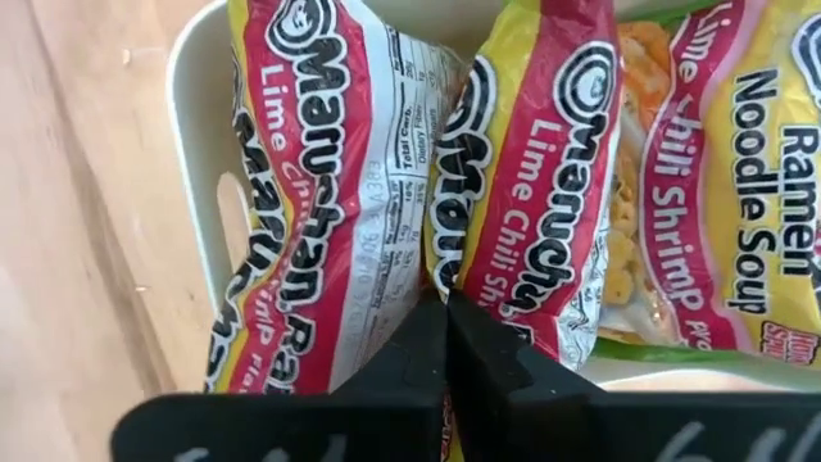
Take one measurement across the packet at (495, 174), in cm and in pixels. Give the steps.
True span ≈ 4.3 cm
Edges: (433, 168), (609, 186)
Span in pixels = √((609 − 433)² + (186 − 168)²) = 177 px
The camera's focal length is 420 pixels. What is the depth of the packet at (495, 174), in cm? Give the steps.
Depth = focal length × true span ÷ span in pixels = 420 × 4.3 ÷ 177 = 10.2 cm
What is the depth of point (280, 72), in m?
0.09
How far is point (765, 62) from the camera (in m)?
0.10
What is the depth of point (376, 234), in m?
0.10
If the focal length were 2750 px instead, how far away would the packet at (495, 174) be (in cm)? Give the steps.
Depth = focal length × true span ÷ span in pixels = 2750 × 4.3 ÷ 177 = 66.8 cm
